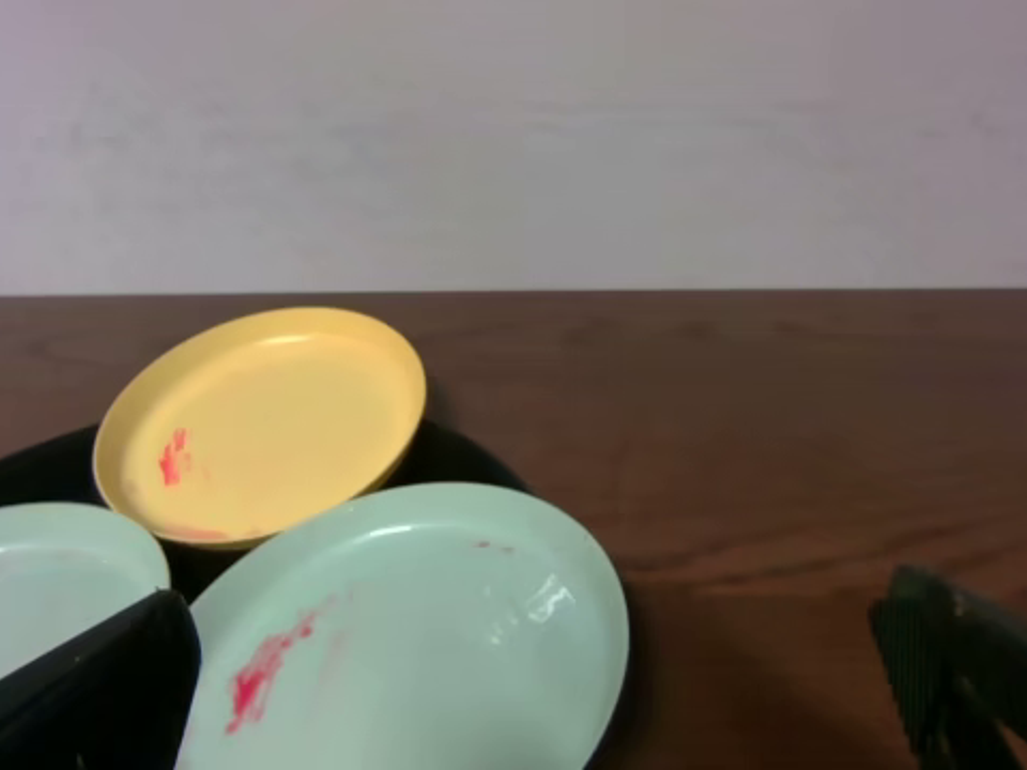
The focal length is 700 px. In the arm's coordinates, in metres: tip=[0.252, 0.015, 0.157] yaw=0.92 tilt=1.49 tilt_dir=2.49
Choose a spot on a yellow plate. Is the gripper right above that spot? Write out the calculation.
Yellow plate: at (259, 426)
Where the gripper would land: below the image
Offset right in the image ~ -0.158 m
Offset up in the image ~ 0.275 m
Image right, in the arm's axes = (cos(yaw), sin(yaw)) = (cos(0.92), sin(0.92)) = (0.606, 0.796)
Image up, in the arm's axes = (-sin(yaw), cos(yaw)) = (-0.796, 0.606)
Move = offset right * image right + offset up * image up = -0.158 * (0.606, 0.796) + 0.275 * (-0.796, 0.606) = (-0.315, 0.041) m
Target = tip + move = (0.252, 0.015) + (-0.315, 0.041) = (-0.063, 0.056) m
Length of the move = sqrt((-0.315)**2 + 0.041**2) = 0.318 m
Lined up (within 0.02 m)? 0.318 >= 0.02, so no
